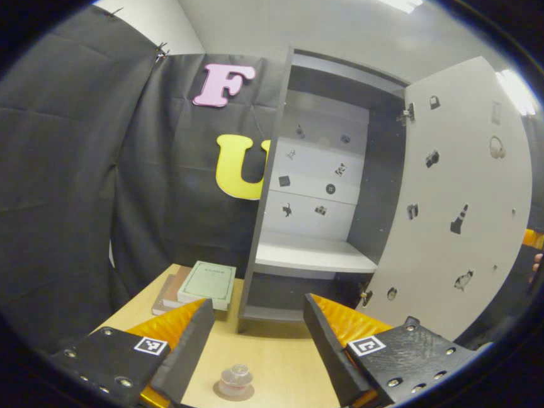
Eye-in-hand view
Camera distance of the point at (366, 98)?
23.4 inches
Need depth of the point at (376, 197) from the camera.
24.3 inches
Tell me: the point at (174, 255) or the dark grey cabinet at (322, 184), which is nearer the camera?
the dark grey cabinet at (322, 184)
